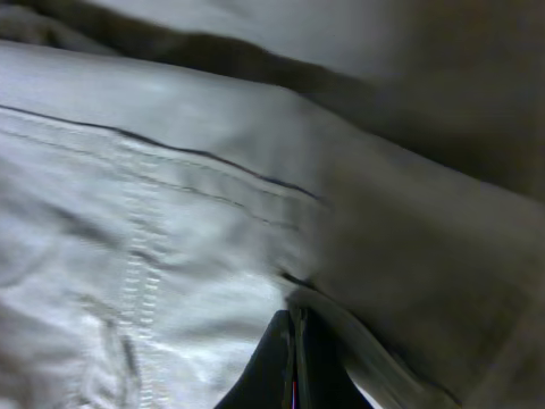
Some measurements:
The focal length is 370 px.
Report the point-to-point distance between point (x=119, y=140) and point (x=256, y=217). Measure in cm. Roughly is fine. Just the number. 5
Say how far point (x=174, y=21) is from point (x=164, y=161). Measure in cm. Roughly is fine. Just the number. 4
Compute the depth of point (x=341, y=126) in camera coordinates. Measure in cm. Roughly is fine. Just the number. 10
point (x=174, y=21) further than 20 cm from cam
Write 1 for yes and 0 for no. 0
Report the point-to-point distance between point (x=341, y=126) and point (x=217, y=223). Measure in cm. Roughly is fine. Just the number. 5
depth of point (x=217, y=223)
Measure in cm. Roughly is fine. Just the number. 12
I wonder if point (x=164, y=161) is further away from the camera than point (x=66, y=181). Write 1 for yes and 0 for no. 0
